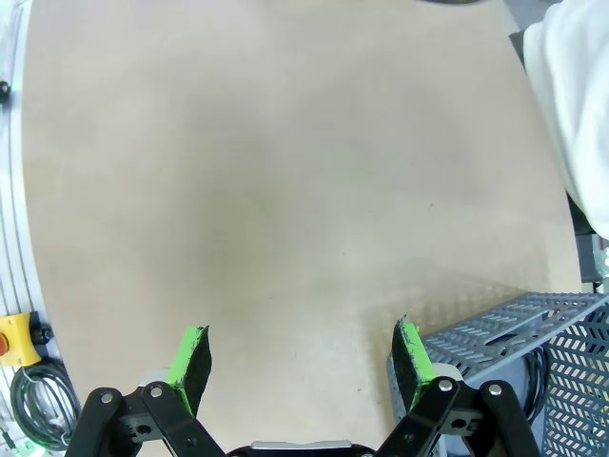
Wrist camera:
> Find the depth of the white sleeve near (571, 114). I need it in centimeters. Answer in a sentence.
The camera is separated from the white sleeve near (571, 114) by 30.3 cm.
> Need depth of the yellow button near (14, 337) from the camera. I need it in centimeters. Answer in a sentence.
Relative to the camera, the yellow button near (14, 337) sits at a depth of 33.5 cm.
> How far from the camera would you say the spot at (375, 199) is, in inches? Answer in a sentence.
From where the picture was taken, the spot at (375, 199) is about 12.2 in away.
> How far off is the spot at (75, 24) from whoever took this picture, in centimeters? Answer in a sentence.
Seen from the camera, the spot at (75, 24) lies at a depth of 27.7 cm.
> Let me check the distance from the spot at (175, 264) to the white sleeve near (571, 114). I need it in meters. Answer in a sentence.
Going straight from the spot at (175, 264) to the white sleeve near (571, 114) covers 0.463 m.
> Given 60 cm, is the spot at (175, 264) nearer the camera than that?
Yes.
